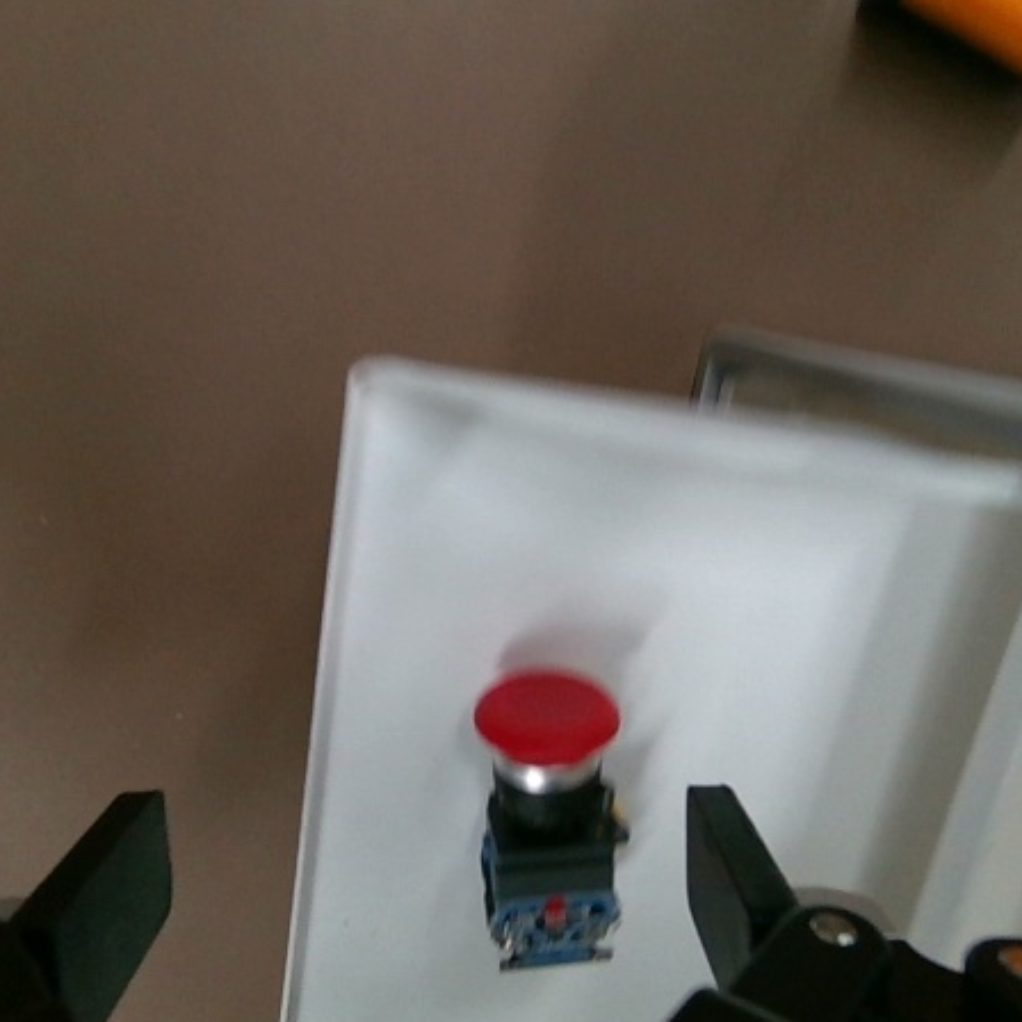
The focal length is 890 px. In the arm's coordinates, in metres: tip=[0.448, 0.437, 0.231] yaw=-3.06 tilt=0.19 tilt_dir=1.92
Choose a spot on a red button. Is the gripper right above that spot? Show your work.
Red button: at (548, 813)
Where the gripper would land: (428, 621)
Offset right in the picture: about 0.030 m
Offset up in the picture: about -0.046 m
Picture right, in the arm's axes = (cos(yaw), sin(yaw)) = (cos(-3.06), sin(-3.06)) = (-0.997, -0.082)
Picture up, in the arm's axes = (-sin(yaw), cos(yaw)) = (0.082, -0.997)
Move = offset right * picture right + offset up * picture up = 0.030 * (-0.997, -0.082) + (-0.046) * (0.082, -0.997) = (-0.034, 0.043) m
Goal = tip + move = (0.448, 0.437) + (-0.034, 0.043) = (0.414, 0.480) m
Distance to move = sqrt((-0.034)^2 + 0.043^2) = 0.055 m
Lined up (within 0.02 m)? 0.055 >= 0.02, so no
